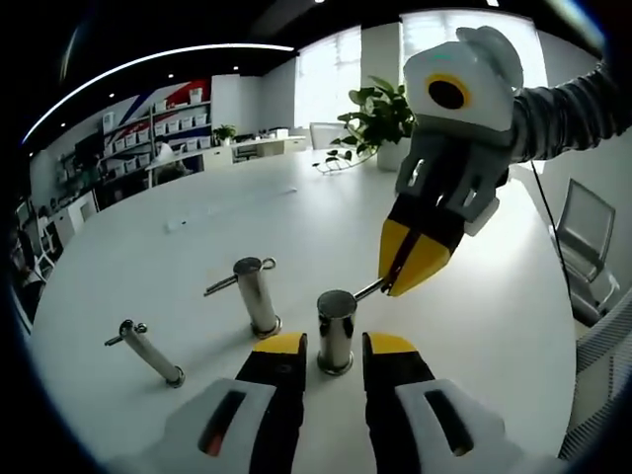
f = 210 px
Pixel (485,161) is one hundred thirty-five millimetres above the table.
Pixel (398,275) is fifty-seven millimetres above the table.
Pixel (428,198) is one hundred millimetres above the table.
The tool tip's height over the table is thirty-two millimetres.
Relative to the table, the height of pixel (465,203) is one hundred five millimetres.
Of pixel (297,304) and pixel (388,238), pixel (388,238) is higher.
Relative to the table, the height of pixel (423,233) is eighty-two millimetres.
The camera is one hundred forty-two millimetres above the table.
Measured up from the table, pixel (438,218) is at ninety-two millimetres.
